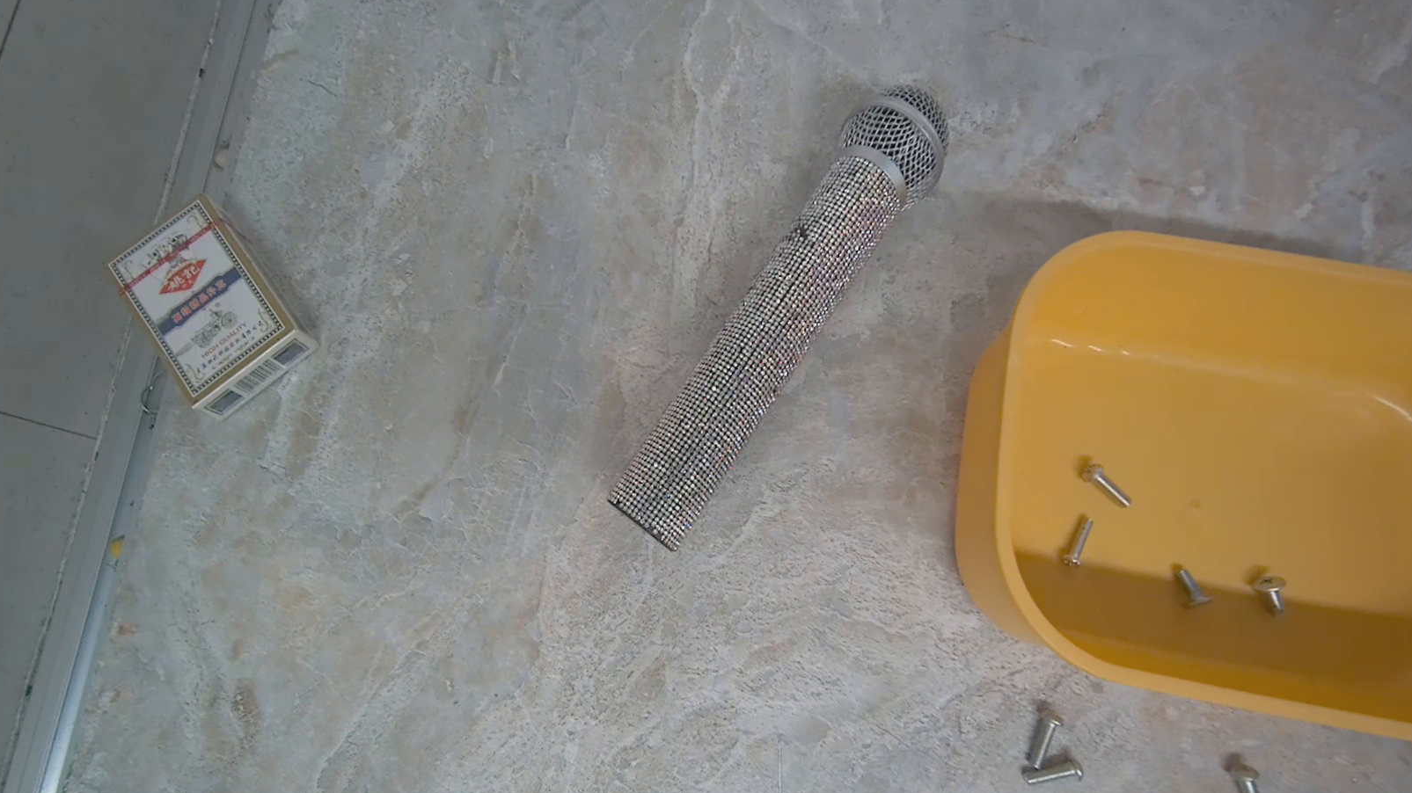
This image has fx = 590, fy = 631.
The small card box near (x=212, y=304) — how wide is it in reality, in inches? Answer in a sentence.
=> The real-world width of the small card box near (x=212, y=304) is close to 2.1 inches.
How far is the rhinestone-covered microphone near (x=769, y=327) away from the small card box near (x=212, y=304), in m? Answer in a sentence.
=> The small card box near (x=212, y=304) lies at a distance from the rhinestone-covered microphone near (x=769, y=327) of about 0.262 meters.
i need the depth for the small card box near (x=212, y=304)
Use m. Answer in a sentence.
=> The small card box near (x=212, y=304) lies at roughly 0.281 meters from the camera.
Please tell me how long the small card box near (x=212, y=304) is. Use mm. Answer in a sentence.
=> At full length, the small card box near (x=212, y=304) measures close to 91 millimeters.
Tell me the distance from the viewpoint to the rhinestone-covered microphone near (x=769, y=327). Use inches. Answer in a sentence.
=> The rhinestone-covered microphone near (x=769, y=327) lies at roughly 9.9 inches from the camera.
